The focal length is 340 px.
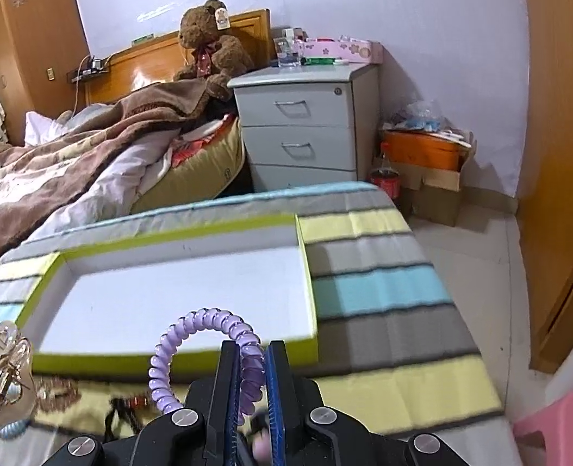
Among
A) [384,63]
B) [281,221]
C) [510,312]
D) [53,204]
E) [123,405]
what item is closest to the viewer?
[123,405]

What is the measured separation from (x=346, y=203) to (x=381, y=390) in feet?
0.805

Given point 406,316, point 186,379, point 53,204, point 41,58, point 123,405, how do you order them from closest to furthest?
point 123,405 < point 186,379 < point 406,316 < point 53,204 < point 41,58

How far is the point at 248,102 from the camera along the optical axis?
3.357 feet

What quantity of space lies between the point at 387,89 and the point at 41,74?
2.052 m

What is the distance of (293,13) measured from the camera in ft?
4.028

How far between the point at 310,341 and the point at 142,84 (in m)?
1.943

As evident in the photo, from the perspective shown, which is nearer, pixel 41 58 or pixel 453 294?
pixel 453 294

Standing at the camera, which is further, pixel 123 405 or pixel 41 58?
pixel 41 58

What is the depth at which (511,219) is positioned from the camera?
119.4 cm

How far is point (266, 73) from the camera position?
41.12 inches

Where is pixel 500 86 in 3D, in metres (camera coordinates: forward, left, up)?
(1.014, -0.838, 0.583)

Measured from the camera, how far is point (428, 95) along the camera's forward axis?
3.858 ft

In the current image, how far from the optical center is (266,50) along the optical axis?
1262mm

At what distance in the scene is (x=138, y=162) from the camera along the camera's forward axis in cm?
83.3

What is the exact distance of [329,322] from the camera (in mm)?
252

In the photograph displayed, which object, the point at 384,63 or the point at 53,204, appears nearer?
the point at 53,204

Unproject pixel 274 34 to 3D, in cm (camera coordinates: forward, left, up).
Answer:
(129.3, 3.0, 87.9)

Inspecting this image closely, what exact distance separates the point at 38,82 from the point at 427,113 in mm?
2212

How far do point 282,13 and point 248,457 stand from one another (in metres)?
1.541

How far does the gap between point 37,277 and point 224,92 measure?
3.013ft

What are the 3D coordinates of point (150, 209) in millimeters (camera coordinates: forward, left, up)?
(855, 366, 70)

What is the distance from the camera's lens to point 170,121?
0.973 meters
